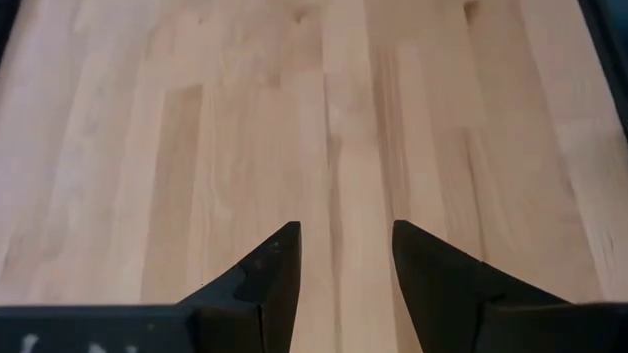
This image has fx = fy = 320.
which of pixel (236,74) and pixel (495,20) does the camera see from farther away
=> pixel (236,74)
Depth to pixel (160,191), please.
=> approximately 337 mm
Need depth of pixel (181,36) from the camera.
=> approximately 401 mm
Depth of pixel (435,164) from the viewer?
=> approximately 271 mm
